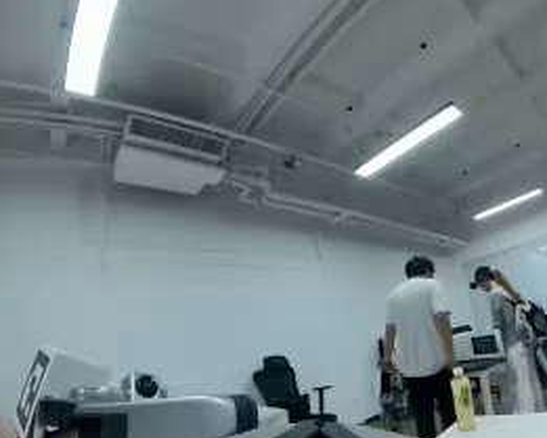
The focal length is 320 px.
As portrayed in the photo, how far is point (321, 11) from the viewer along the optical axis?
6.852 ft

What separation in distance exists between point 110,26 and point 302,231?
2987 millimetres

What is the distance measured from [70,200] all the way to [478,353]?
3805 millimetres

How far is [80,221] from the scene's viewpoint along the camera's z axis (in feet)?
8.599

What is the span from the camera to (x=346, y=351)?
3.598 m

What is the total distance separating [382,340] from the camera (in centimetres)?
399.5

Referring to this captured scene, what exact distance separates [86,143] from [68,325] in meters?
1.638

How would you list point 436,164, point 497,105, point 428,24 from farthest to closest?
1. point 436,164
2. point 497,105
3. point 428,24

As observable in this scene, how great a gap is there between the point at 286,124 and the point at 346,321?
248.4cm

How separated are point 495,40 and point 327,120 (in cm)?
188.7

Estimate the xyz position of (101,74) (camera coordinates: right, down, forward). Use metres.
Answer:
(-1.382, -1.171, 2.383)

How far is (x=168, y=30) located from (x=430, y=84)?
2508mm

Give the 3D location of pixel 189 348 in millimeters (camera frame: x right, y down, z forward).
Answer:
(-776, 1139, 2670)

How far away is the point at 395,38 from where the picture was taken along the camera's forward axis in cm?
250.1

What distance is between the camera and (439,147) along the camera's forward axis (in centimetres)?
405.1

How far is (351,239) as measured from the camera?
4387 mm

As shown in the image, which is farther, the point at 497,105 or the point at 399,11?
the point at 497,105

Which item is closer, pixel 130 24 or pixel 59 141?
pixel 130 24

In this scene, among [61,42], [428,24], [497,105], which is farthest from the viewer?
[497,105]

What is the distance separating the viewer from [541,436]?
0.512 meters

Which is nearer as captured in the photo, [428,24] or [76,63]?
[76,63]

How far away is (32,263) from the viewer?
2.284m

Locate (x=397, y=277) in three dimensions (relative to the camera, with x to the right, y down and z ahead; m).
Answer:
(1.950, 0.908, 4.671)
